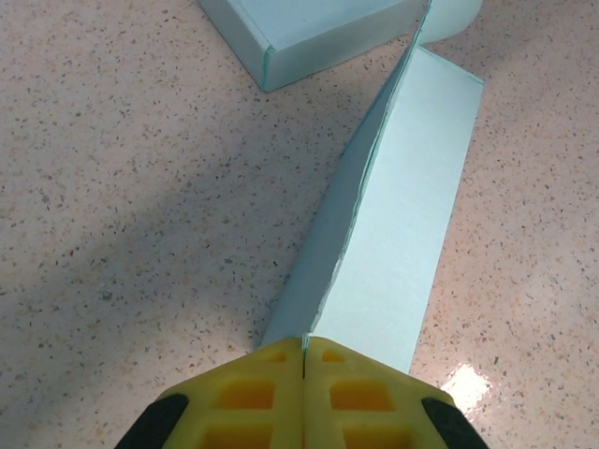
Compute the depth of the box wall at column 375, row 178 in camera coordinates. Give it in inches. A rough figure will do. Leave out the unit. 5
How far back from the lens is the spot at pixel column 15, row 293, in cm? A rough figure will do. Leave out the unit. 20
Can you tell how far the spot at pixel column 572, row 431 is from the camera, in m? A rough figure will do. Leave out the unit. 0.23
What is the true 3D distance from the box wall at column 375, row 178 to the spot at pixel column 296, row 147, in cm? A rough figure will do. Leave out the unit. 13
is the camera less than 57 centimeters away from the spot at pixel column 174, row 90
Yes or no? yes
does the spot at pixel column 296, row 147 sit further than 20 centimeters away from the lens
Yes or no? yes
